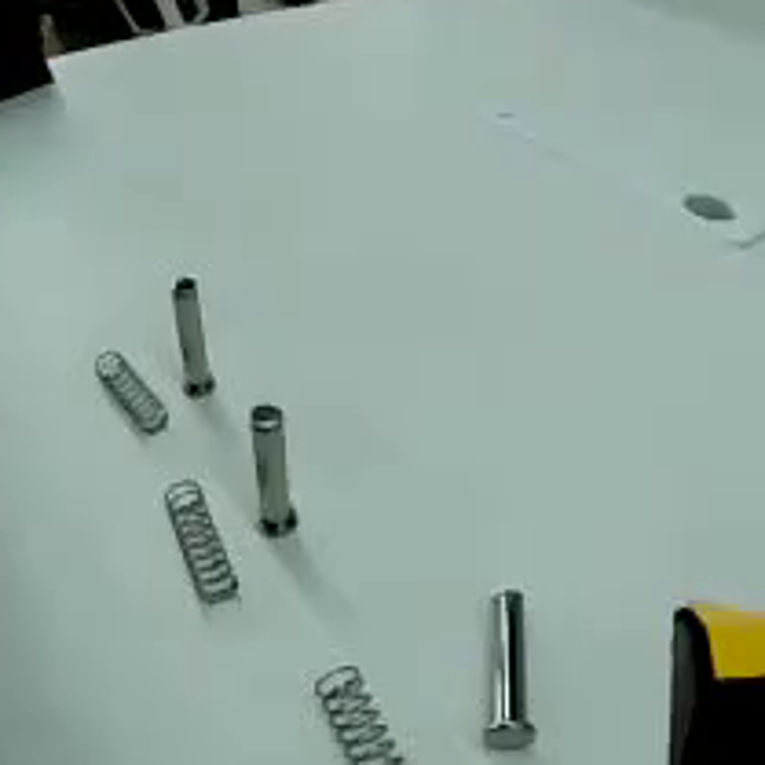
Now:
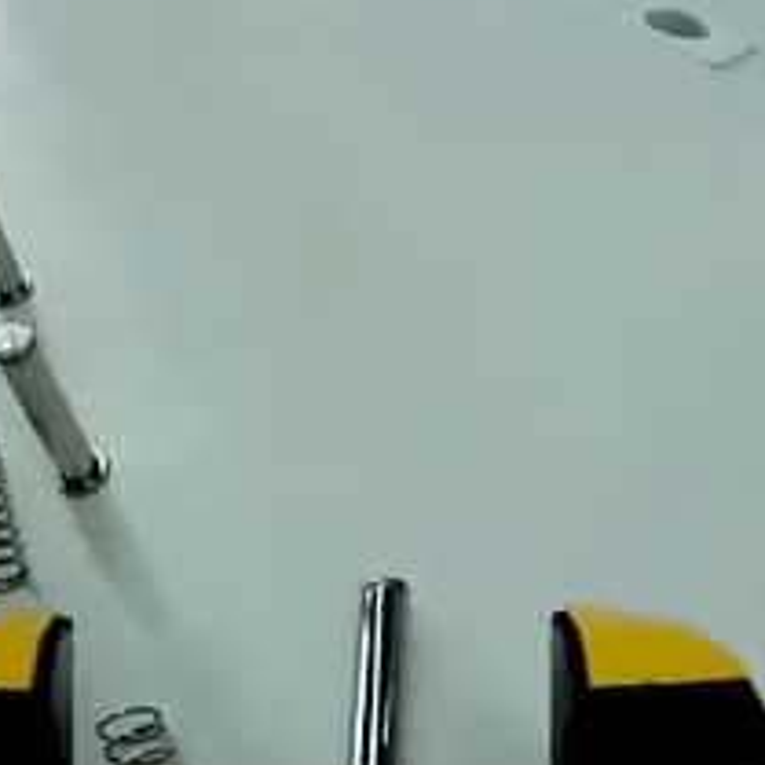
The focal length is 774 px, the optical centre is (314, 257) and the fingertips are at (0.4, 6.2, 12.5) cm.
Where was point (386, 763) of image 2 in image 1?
[516, 708]
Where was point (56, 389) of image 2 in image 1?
[282, 458]
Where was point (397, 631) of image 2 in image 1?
[518, 624]
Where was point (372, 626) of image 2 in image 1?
[500, 620]
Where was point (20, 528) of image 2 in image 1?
[228, 556]
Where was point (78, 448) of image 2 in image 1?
[282, 501]
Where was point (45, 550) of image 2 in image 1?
[247, 571]
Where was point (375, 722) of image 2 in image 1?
[507, 682]
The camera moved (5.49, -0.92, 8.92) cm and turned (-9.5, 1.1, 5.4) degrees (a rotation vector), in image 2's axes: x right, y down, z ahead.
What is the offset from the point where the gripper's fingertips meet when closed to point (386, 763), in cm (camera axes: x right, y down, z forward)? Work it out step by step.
Match in image 1: (516, 708)
Lens distortion: significant, but it mostly cancels in the depth
With the camera's turn undone = (516, 708) rotated by (9.5, -1.1, -5.4) degrees = (518, 530)
Shift in y = 530 − 763 = -233 px
Pixels from centre = 530 − 257 = 273 px
Depth = (focal length × move down − pixels from centre × move ahead) / shift = (774 × (-0.92) − 273 × 8.92) / (-233) = (-712.08 − 2435.16) / (-233) = -3147.24 / (-233) = 13.5 cm
Right of the camera ≈ 1.5 cm
Down from the camera ≈ 10.5 cm
From the fingertips = (right, down, depth) − fingertips = (1.5, 10.5, 13.5) − (0.4, 6.2, 12.5) = (1.1, 4.3, 1.0) cm
If I closed now, would that point be between the fingertips? no
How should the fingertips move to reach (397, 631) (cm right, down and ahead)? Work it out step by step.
Match in image 1: (518, 624)
Lens distortion: too large to triangulate
Estimated depth ≈ 16.3 cm
Right of the camera ≈ 1.9 cm
Down from the camera ≈ 8.6 cm
From the fingertips = (right, down, depth) − fingertips = (1.9, 8.6, 16.3) − (0.4, 6.2, 12.5) = (1.5, 2.4, 3.8) cm
If I closed now, would that point be between the fingertips? no
